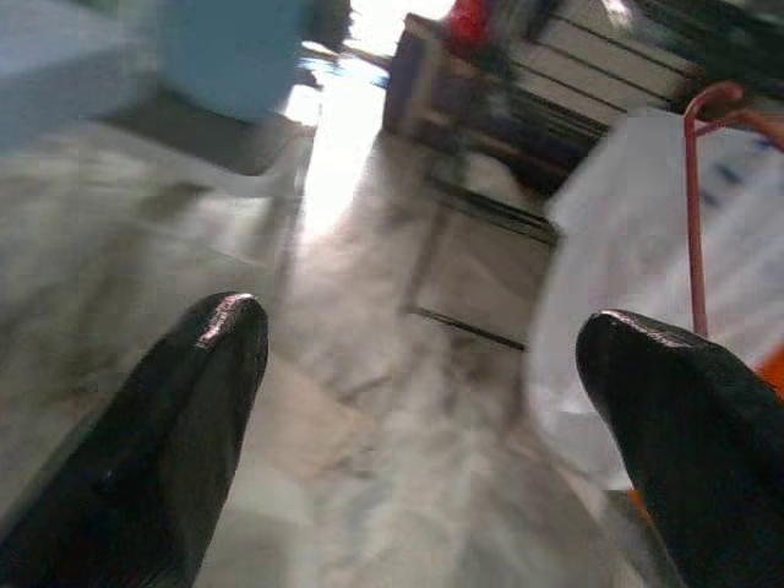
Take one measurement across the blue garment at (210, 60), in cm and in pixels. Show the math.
True size: about 25.2 cm
Edges: (159, 60), (295, 60)
Size in the image = 295 - 159 = 136 px
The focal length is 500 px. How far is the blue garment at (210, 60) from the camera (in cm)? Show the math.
Depth = focal length * true size / size in the image = 500 * 25.2 / 136 = 92.6 cm
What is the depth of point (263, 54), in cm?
94.7
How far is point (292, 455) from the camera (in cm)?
95.0
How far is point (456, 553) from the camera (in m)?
0.91
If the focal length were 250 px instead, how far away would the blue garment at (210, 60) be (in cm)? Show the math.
Depth = focal length * true size / size in the image = 250 * 25.2 / 136 = 46.3 cm
